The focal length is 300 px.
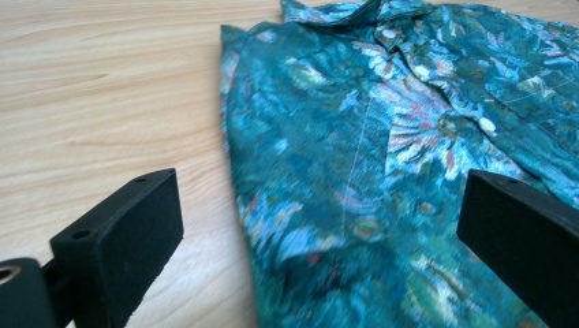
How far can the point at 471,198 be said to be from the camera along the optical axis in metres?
0.082

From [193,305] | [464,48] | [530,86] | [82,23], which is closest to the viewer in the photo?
[193,305]

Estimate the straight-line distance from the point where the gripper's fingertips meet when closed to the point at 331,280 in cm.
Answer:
5.1

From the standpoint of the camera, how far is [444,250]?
0.500 ft

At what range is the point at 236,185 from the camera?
0.473 feet

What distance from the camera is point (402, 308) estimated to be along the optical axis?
13.2 centimetres

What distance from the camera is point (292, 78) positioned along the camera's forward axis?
8.02 inches

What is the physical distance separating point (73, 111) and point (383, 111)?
198mm

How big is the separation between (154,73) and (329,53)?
0.132 metres

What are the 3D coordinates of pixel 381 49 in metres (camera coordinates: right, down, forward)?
(0.082, -0.102, 0.264)

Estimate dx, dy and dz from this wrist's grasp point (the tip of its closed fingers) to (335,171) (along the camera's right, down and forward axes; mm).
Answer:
(15, -4, 50)

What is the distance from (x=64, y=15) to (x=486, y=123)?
1.108 ft

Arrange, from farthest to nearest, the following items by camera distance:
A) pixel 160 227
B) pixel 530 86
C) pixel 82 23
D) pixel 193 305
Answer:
pixel 530 86, pixel 82 23, pixel 193 305, pixel 160 227

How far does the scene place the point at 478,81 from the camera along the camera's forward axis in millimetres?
256

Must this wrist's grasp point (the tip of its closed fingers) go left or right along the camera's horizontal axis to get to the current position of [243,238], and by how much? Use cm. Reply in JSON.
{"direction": "left", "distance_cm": 3.2}

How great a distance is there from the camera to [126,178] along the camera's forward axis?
0.508ft

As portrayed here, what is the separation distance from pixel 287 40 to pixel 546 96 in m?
0.229

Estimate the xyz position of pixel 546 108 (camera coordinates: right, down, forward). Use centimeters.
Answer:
(21.3, -4.7, 24.4)

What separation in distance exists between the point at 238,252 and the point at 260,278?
2.1 cm

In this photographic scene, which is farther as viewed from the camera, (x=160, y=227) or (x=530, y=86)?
(x=530, y=86)

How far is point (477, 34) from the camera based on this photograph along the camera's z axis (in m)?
0.306

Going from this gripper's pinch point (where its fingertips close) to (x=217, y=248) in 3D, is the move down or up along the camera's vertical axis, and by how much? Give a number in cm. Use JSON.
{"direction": "down", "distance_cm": 3.2}

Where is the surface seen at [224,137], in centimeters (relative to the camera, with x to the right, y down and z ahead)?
(-3.7, -1.6, 16.9)

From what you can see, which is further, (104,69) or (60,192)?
(104,69)

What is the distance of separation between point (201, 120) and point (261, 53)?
0.063 m

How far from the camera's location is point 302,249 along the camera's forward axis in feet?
0.377
